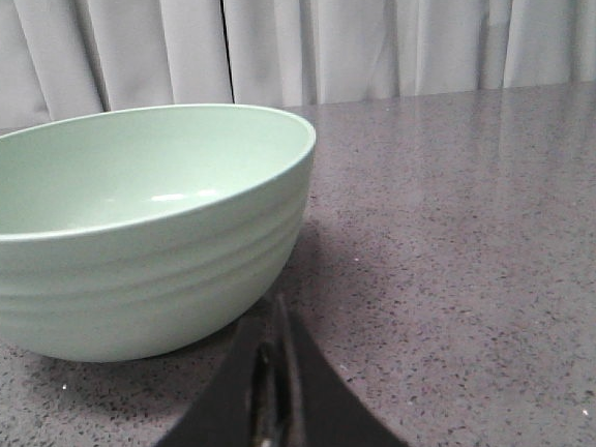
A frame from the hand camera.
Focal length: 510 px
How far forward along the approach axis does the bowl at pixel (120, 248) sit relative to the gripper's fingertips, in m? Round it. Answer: about 0.06 m
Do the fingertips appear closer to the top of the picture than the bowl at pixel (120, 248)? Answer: no
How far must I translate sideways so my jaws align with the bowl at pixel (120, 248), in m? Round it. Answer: left: 0.05 m
